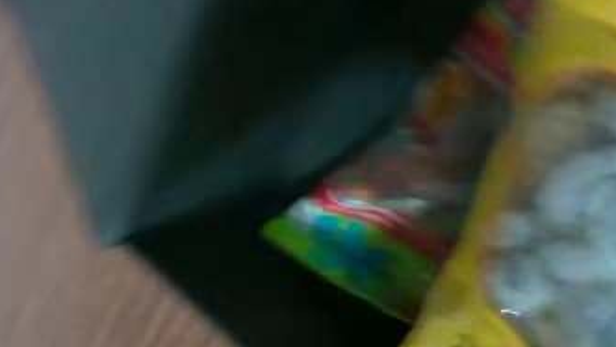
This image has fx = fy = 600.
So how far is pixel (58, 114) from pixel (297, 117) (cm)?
8.8

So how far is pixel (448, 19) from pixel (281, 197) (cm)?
8.5

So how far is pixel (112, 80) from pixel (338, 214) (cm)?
8.3

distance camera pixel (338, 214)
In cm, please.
20.5

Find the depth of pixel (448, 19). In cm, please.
20.6

